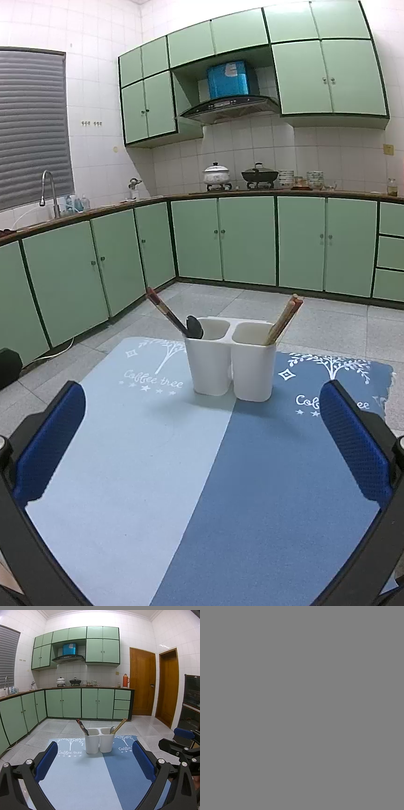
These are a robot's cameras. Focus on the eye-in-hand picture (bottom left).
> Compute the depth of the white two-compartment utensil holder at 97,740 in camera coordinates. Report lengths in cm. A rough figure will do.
44
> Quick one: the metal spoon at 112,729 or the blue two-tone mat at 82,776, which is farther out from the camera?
metal spoon
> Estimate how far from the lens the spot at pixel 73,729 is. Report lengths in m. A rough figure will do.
1.75
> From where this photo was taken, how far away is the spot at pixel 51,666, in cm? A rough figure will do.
210
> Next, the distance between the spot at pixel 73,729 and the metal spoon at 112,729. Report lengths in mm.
1406
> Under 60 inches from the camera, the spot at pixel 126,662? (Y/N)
N.
